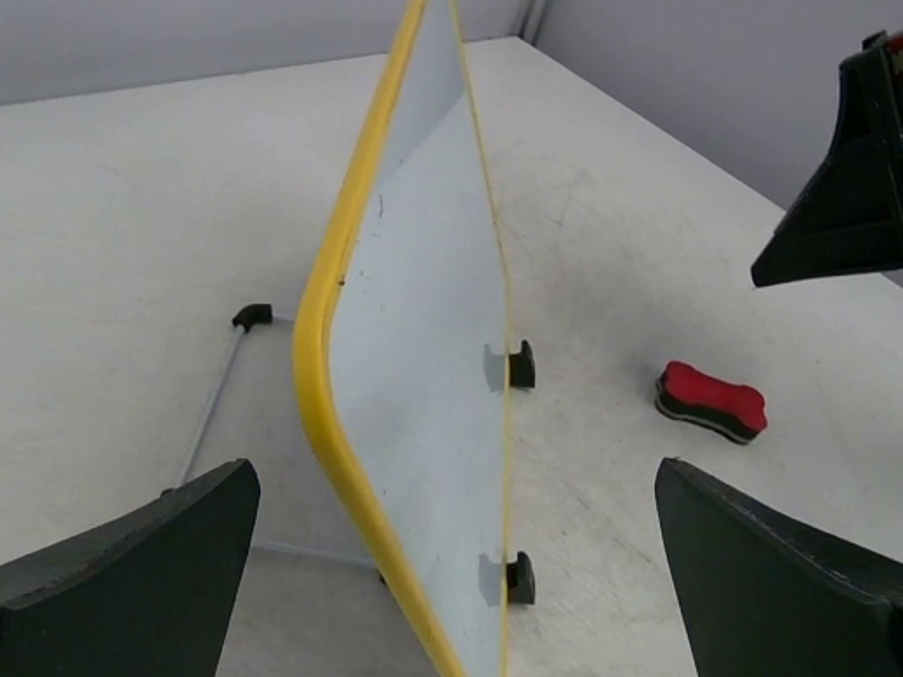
Laying a cloth over one half of the frame, left or right, which half leaves the red eraser uncovered?
left

From which side should air be blown at the red eraser to move it toward the photo's middle, left or right?
right

